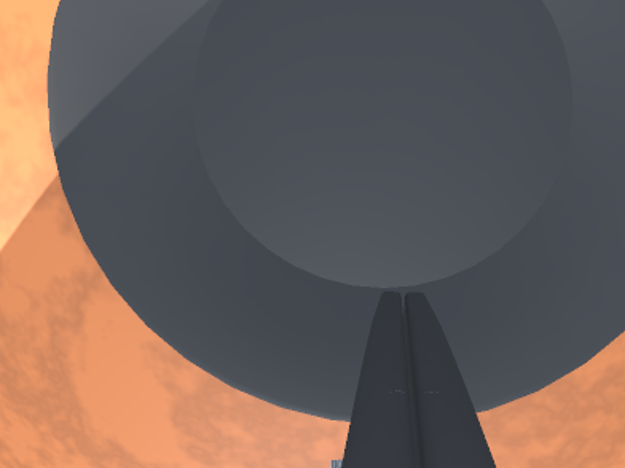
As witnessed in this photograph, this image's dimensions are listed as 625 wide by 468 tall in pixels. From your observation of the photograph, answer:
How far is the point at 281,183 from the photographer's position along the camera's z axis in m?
0.160

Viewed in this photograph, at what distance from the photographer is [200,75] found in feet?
0.501

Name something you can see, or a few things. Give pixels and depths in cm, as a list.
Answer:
- plate (386, 86): 14.5 cm

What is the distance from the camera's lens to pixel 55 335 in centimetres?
20.4

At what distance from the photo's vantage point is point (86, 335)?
0.200 meters

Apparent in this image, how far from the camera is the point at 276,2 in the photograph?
142 millimetres

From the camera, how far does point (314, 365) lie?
0.169m

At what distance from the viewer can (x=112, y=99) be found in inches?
5.91

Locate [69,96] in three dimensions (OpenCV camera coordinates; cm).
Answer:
(-7.1, -3.9, 14.7)

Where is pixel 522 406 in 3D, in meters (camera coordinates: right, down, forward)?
(0.073, 0.062, 0.180)

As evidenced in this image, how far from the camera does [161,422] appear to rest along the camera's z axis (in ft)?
0.688
